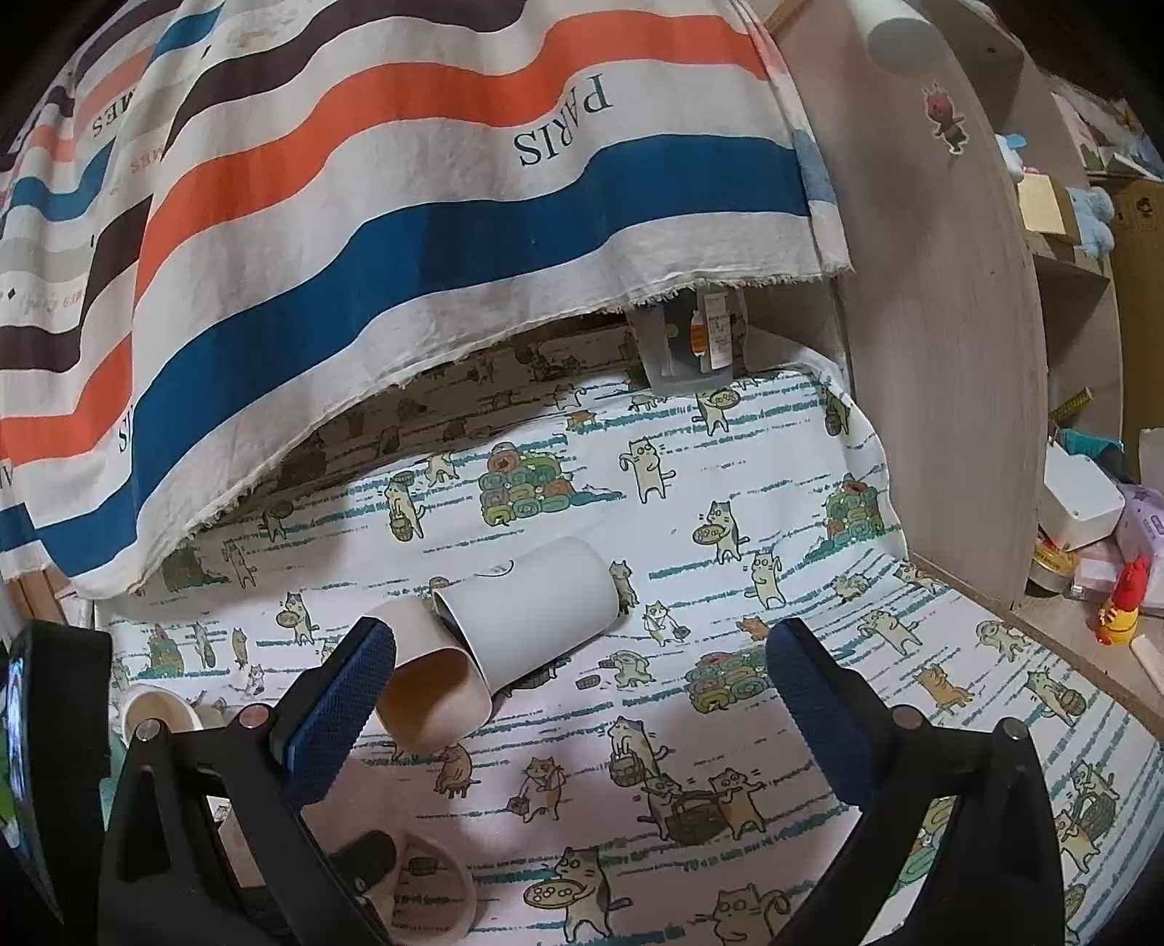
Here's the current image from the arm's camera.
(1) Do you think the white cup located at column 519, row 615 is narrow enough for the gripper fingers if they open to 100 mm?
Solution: Yes.
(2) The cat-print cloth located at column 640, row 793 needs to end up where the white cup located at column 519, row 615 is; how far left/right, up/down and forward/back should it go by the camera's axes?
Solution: 68 mm left; 73 mm up; 84 mm forward.
